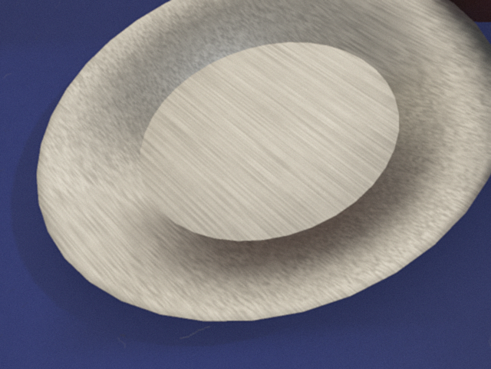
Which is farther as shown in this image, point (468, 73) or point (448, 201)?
point (468, 73)

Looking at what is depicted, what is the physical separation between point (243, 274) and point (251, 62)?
0.450 feet

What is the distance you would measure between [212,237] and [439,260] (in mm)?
98

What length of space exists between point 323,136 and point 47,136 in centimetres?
13.8

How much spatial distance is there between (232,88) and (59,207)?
0.353ft

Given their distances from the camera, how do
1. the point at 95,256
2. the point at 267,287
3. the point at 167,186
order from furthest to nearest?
the point at 167,186 > the point at 95,256 > the point at 267,287

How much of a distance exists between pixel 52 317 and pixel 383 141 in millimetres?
168

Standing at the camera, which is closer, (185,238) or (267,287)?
(267,287)

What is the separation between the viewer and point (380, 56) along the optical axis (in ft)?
1.332

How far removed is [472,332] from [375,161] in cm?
9.2

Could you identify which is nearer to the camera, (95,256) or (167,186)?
(95,256)

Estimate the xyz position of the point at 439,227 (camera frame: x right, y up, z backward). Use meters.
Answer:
(0.076, -0.017, -0.321)

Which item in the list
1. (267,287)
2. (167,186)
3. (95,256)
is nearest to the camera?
(267,287)

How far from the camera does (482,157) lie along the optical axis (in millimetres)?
339

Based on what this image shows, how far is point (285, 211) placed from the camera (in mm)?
362

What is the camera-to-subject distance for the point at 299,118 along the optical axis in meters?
0.396

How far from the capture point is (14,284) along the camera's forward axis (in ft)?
1.239

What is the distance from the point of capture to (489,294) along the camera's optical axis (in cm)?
31.8

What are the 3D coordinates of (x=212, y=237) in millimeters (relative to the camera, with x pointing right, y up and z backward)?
(-14, -23, -362)

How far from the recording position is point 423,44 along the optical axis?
39.6 cm

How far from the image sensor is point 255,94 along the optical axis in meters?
0.414

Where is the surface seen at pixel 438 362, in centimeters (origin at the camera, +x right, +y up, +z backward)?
(7.2, -6.6, -30.5)

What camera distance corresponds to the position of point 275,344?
1.070 ft
